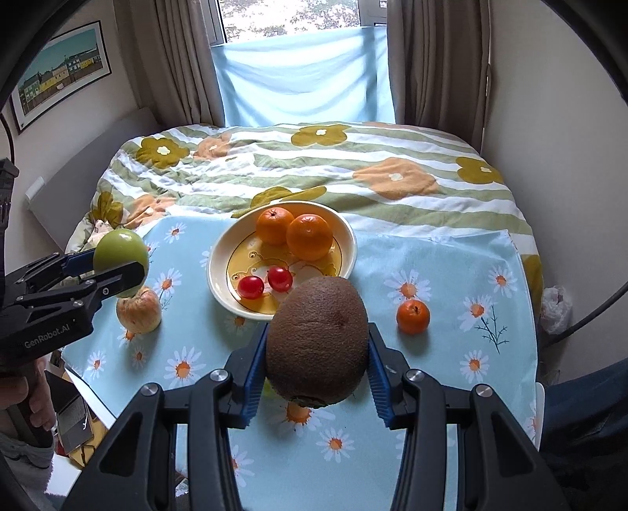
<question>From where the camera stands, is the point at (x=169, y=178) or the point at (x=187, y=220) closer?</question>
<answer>the point at (x=187, y=220)</answer>
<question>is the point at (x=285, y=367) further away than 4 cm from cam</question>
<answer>yes</answer>
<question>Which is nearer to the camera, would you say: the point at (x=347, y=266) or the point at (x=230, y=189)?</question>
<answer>the point at (x=347, y=266)</answer>
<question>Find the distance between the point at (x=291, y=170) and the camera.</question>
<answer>84.7 cm</answer>
